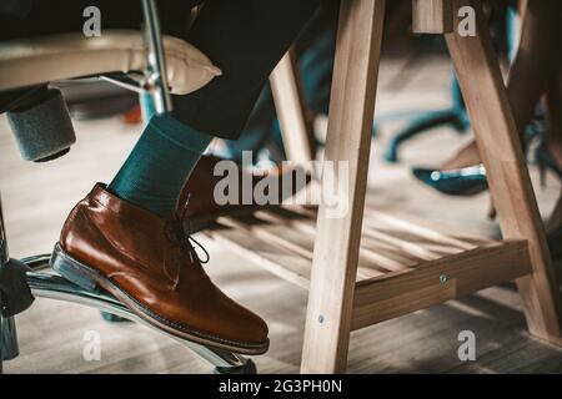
Operator: Test: the brown leather shoe at <151, 272> width greater than 5 cm? (Y/N)
Robot: Y
Operator: I'd like the real length of the metal chair leg at <116, 307>, please.
Robot: About 30.7 cm.
Operator: Depth estimate for the shoe sole at <140, 311>, please.
Robot: The camera is 118.2 cm from the shoe sole at <140, 311>.
Operator: What's the end-to-end length of the brown leather shoe at <151, 272>?
Robot: Somewhere around 27.1 cm.
Operator: I want to know how far the shoe lace at <185, 240> is from the camera.
Robot: Looks like 121.6 cm.
